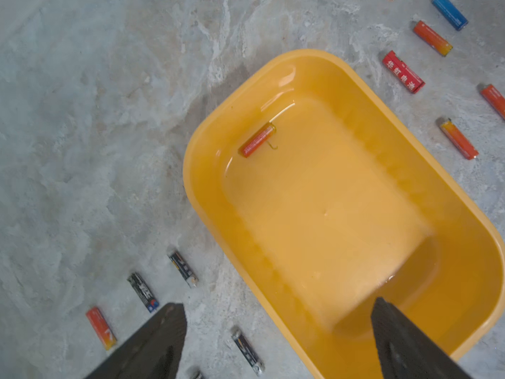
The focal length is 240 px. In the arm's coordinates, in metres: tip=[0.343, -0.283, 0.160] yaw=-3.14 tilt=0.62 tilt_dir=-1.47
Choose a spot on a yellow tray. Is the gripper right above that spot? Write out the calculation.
Yellow tray: at (341, 220)
Spot straight below the gripper: (292, 249)
Offset right in the image ≈ 0.049 m
Offset up in the image ≈ 0.027 m
Image right, in the arm's axes = (cos(yaw), sin(yaw)) = (cos(-3.14), sin(-3.14)) = (-1.000, -0.002)
Image up, in the arm's axes = (-sin(yaw), cos(yaw)) = (0.002, -1.000)
Move = offset right · image right + offset up · image up = 0.049 · (-1.000, -0.002) + 0.027 · (0.002, -1.000) = (-0.049, -0.027) m
Target = tip + move = (0.343, -0.283) + (-0.049, -0.027) = (0.294, -0.310) m
Distance to move = √((-0.049)² + (-0.027)²) = 0.056 m
Lined up (within 0.02 m)? 0.056 ≥ 0.02, so no
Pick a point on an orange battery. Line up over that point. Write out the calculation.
Orange battery: at (424, 31)
Spot straight below the gripper: (292, 249)
Offset right in the image ≈ 0.136 m
Offset up in the image ≈ 0.206 m
Image right, in the arm's axes = (cos(yaw), sin(yaw)) = (cos(-3.14), sin(-3.14)) = (-1.000, -0.002)
Image up, in the arm's axes = (-sin(yaw), cos(yaw)) = (0.002, -1.000)
Move = offset right · image right + offset up · image up = 0.136 · (-1.000, -0.002) + 0.206 · (0.002, -1.000) = (-0.136, -0.206) m
Target = tip + move = (0.343, -0.283) + (-0.136, -0.206) = (0.207, -0.489) m
Distance to move = √((-0.136)² + (-0.206)²) = 0.247 m
Lined up before moving (within 0.02 m)? 0.247 ≥ 0.02, so no
